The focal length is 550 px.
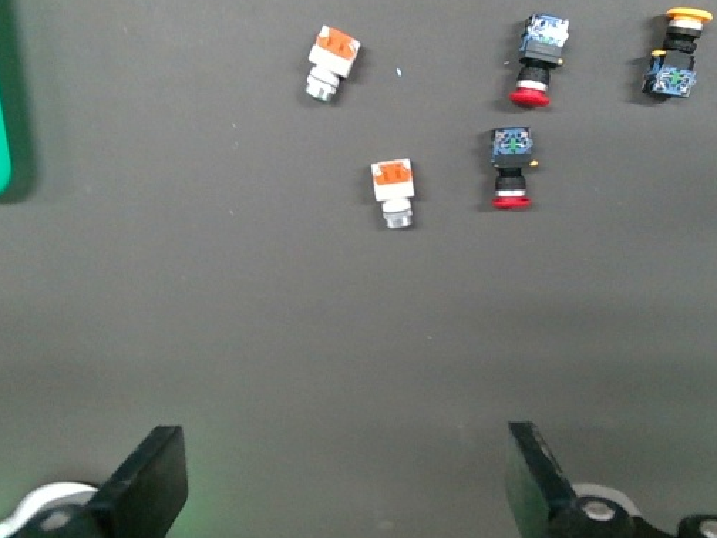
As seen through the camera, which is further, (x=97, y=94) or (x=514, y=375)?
(x=514, y=375)

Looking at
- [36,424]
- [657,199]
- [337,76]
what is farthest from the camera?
[36,424]

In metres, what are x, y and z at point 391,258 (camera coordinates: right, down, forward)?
(0.035, -0.011, 0.573)

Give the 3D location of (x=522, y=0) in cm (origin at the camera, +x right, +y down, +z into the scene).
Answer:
(15.3, -25.0, 49.7)

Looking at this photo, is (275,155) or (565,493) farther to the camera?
(275,155)

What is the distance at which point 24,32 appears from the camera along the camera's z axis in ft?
1.73

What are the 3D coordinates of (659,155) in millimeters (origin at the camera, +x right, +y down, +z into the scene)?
(299, -112, 528)

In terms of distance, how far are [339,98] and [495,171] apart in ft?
0.56

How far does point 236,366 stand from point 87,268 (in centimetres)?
18.8

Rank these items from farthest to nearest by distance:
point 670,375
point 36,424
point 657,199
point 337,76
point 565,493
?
point 36,424 > point 670,375 > point 657,199 > point 337,76 > point 565,493

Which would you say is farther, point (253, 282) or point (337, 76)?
point (253, 282)

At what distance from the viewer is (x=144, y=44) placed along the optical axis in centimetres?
52.6

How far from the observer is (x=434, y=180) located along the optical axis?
54.8 centimetres

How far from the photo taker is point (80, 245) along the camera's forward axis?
585mm

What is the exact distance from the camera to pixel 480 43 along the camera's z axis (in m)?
0.51

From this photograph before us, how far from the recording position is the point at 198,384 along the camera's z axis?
0.62 m

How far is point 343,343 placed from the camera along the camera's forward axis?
0.60m

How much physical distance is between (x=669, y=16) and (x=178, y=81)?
46.4 centimetres

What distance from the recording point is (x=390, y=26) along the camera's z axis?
51.0 cm

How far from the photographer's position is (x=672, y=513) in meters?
0.64

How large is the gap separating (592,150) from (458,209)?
0.471 ft

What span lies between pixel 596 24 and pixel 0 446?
2.589ft

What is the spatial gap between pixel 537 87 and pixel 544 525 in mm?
451
